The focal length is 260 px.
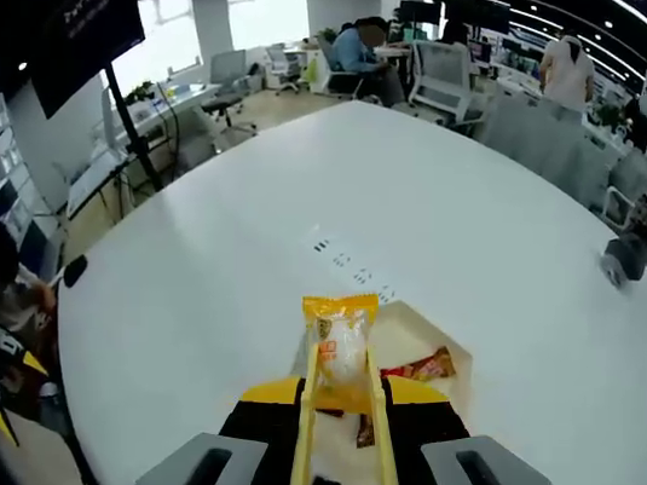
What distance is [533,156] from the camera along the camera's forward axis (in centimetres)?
57.2

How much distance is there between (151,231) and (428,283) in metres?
0.56

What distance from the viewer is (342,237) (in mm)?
409

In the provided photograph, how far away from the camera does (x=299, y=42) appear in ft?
11.09

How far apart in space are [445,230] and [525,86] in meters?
2.71

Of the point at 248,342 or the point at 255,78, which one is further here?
the point at 255,78

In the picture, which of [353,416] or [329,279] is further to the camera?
[329,279]

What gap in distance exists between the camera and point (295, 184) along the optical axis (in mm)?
519

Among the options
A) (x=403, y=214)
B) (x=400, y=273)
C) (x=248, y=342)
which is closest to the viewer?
(x=248, y=342)

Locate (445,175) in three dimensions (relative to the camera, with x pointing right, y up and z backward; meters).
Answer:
(0.267, 0.152, -0.507)

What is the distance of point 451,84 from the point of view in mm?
1344

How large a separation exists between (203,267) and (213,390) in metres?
0.20

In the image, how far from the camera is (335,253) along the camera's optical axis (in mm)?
388

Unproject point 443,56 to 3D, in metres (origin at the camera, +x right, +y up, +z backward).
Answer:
(0.756, 1.270, -1.232)

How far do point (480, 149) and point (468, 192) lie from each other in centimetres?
25.5

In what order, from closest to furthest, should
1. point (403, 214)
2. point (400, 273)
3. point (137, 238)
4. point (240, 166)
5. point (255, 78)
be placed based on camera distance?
point (400, 273)
point (403, 214)
point (137, 238)
point (240, 166)
point (255, 78)

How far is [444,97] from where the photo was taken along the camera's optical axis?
145.1cm

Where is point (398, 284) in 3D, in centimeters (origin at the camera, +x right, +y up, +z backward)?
(10.4, -5.8, -34.0)

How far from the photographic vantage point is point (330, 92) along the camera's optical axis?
2.04m

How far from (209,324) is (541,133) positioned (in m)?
0.97

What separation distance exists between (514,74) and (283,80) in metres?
4.15

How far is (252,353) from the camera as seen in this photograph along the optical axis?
0.29m

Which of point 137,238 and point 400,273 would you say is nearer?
point 400,273
